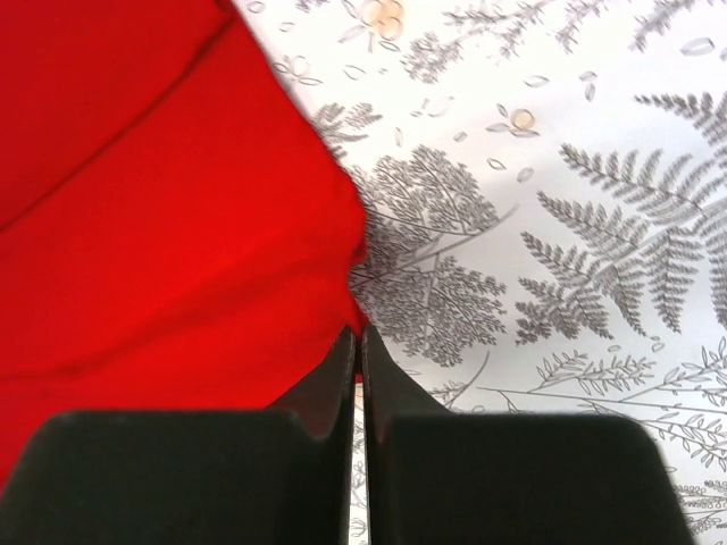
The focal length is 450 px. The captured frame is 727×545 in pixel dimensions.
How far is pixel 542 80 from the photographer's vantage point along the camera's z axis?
165 mm

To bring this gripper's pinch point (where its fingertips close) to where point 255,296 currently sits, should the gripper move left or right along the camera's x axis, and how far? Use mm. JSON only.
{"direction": "left", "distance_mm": 55}

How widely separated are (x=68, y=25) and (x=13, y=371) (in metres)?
0.23

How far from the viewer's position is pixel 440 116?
0.589 feet

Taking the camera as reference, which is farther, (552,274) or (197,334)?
(197,334)

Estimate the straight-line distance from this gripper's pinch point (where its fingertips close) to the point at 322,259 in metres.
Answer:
0.07

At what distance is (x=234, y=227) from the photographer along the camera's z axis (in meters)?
0.22

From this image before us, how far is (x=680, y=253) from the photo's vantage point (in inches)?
6.85

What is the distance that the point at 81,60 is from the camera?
8.01 inches

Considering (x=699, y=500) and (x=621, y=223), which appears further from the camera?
(x=699, y=500)

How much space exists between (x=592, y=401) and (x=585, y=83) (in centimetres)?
14.0

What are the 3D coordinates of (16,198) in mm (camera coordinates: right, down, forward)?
(-194, -44, 246)

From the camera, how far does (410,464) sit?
0.03 m

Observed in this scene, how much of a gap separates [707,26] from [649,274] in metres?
0.09

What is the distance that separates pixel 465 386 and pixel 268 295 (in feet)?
0.36

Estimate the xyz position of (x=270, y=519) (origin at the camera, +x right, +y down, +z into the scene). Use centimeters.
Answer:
(-0.7, 1.8, 3.2)

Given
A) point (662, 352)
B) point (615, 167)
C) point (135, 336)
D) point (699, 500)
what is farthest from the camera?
point (135, 336)

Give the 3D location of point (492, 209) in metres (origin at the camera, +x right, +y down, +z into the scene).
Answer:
(0.054, -0.029, 0.188)

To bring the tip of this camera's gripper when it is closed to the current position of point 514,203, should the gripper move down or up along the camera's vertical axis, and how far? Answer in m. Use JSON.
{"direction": "up", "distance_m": 0.050}

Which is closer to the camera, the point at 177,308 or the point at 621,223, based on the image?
the point at 621,223

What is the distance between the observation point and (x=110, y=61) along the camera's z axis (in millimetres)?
201

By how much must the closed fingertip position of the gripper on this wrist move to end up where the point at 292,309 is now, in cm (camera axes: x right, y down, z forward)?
(-3.5, -0.3, 8.0)

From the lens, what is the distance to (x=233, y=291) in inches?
9.24

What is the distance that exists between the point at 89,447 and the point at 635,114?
189 mm

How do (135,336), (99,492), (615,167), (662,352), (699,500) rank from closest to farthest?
(99,492) < (615,167) < (662,352) < (699,500) < (135,336)

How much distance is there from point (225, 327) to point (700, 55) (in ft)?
0.77

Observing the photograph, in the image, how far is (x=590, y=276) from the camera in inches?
7.37
